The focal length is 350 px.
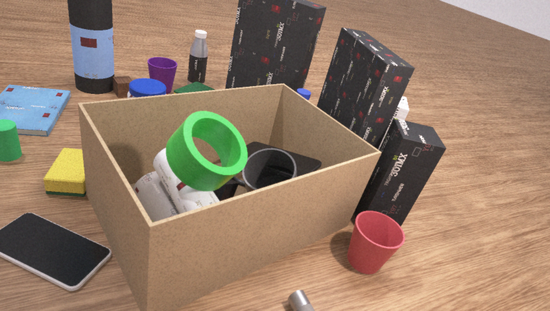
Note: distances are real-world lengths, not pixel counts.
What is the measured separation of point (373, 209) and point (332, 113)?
0.21 metres

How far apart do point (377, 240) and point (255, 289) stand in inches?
9.06

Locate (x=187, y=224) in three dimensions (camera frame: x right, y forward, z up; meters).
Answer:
(-0.093, 0.375, -0.073)

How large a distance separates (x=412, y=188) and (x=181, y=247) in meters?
0.40

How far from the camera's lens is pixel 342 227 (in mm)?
649

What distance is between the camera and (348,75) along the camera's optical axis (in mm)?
654

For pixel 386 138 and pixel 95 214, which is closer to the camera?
pixel 95 214

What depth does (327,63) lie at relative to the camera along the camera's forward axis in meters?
1.47

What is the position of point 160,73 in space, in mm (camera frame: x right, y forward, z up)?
(-288, 890, 207)

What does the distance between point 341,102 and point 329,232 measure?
0.809 feet

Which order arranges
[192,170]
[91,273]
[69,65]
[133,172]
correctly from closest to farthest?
1. [192,170]
2. [91,273]
3. [133,172]
4. [69,65]

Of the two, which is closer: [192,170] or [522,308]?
[192,170]

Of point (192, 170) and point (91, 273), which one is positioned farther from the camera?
point (91, 273)

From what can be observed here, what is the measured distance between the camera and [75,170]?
0.58 m

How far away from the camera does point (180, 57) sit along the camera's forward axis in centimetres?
116.8

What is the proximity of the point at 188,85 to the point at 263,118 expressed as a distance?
11.39 inches

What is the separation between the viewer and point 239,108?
0.68 metres

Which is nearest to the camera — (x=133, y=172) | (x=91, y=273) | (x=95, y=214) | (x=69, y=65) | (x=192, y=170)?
(x=192, y=170)

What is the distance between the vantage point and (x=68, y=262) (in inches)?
18.49

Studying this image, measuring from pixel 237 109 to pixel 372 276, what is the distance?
383mm

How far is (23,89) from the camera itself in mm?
782

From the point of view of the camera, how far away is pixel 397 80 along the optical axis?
56.3cm

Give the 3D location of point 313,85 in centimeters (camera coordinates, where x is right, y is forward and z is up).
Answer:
(13.4, 122.5, 24.2)
